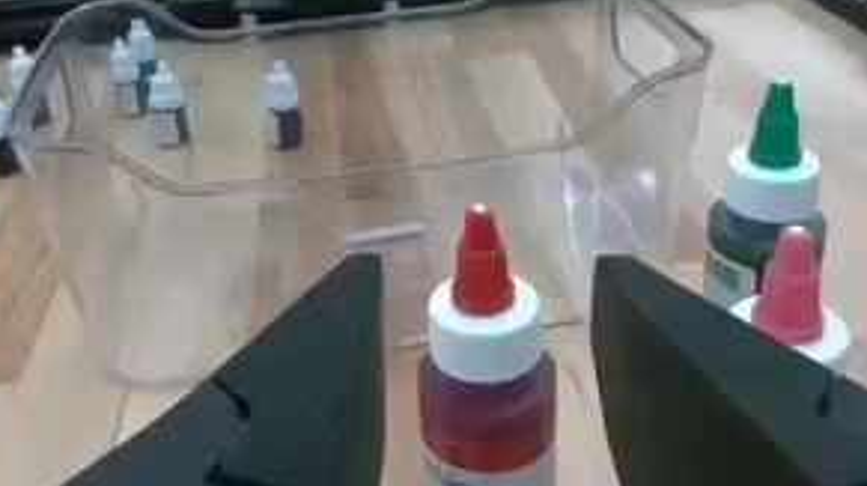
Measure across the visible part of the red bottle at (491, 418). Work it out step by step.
True span ≈ 3.2 cm
Endpoints: (421, 418), (552, 418)
Span in pixels = 552 - 421 = 131 px
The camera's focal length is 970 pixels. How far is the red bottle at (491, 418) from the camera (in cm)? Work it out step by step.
Depth = focal length × true span / span in pixels = 970 × 3.2 / 131 = 23.7 cm
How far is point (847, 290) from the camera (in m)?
0.391
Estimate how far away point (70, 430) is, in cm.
34.3
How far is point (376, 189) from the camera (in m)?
0.331
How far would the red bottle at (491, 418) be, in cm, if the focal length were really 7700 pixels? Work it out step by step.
Depth = focal length × true span / span in pixels = 7700 × 3.2 / 131 = 188.1 cm
